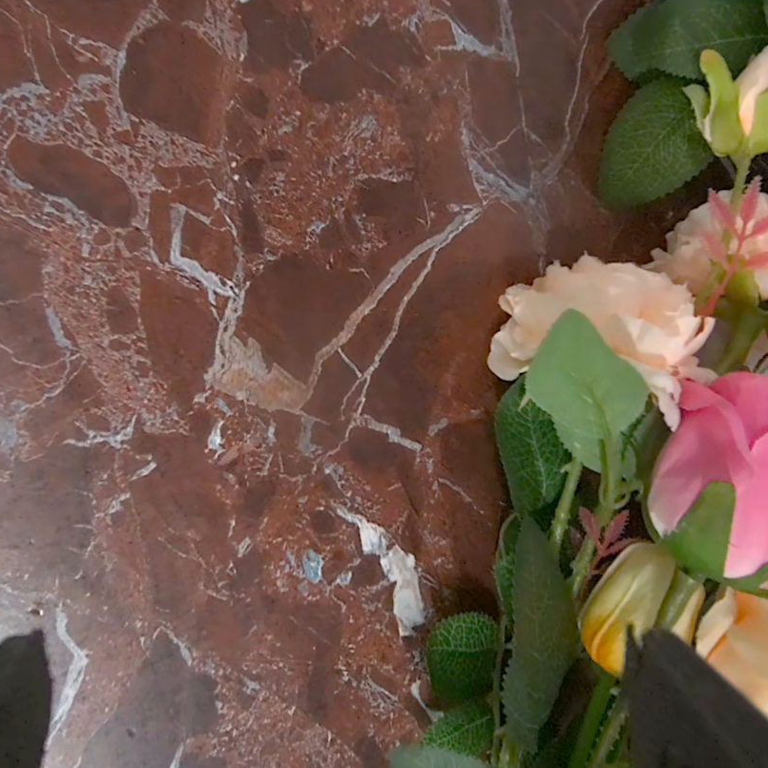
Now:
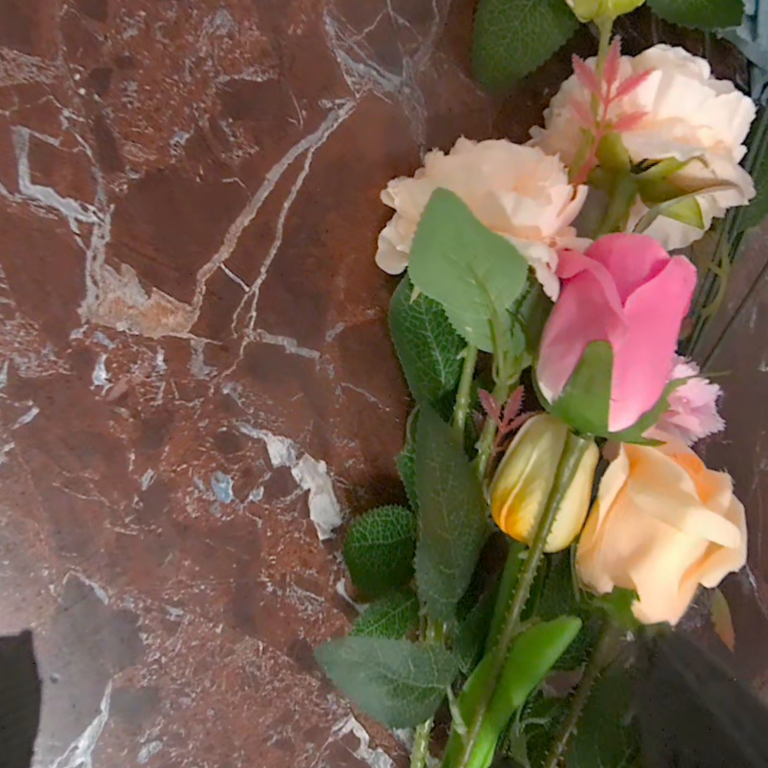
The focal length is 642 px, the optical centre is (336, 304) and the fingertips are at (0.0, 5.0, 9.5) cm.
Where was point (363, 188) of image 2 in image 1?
[480, 291]
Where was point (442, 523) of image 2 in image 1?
[534, 642]
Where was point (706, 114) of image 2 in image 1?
out of view
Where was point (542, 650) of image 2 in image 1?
out of view
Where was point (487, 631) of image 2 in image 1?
[566, 765]
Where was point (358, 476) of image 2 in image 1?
[445, 576]
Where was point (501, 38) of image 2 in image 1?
[631, 162]
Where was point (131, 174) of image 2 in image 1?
[268, 255]
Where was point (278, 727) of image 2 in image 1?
out of view
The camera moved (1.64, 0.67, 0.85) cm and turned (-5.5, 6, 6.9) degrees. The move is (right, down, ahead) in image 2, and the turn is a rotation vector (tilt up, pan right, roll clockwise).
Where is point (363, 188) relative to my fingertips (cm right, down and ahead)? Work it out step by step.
Match in image 1: (480, 291)
Lens distortion: small
With the camera's turn undone = (480, 291) rotated by (5.5, -6, -6.9) degrees = (405, 217)
Shift in x = 405 − 363 = 42 px
Pixels from centre = 405 − 336 = 69 px
Depth = (focal length × move right − pixels from centre × move ahead) / shift = (642 × 1.64 − 69 × 0.85) / 42 = (1052.88 − 58.65) / 42 = 994.23 / 42 = 23.7 cm
Right of the camera ≈ 1.0 cm
Down from the camera ≈ -4.0 cm
From the fingertips = (right, down, depth) − fingertips = (1.0, -4.0, 23.7) − (0.0, 5.0, 9.5) = (1.0, -9.0, 14.2) cm
Between the fingers? no
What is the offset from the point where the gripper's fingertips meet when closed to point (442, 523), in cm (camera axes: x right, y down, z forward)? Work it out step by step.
Match in image 1: (534, 642)
Lens distortion: small
With the camera's turn undone = (534, 642) rotated by (5.5, -6, -6.9) degrees = (488, 539)
Shift in x = 488 − 442 = 46 px
Pixels from centre = 488 − 336 = 152 px
Depth = (focal length × move right − pixels from centre × move ahead) / shift = (642 × 1.64 − 152 × 0.85) / 46 = (1052.88 − 129.2) / 46 = 923.68 / 46 = 20.1 cm
Right of the camera ≈ 3.3 cm
Down from the camera ≈ 6.4 cm
From the fingertips = (right, down, depth) − fingertips = (3.3, 6.4, 20.1) − (0.0, 5.0, 9.5) = (3.3, 1.4, 10.6) cm
Between the fingers? no
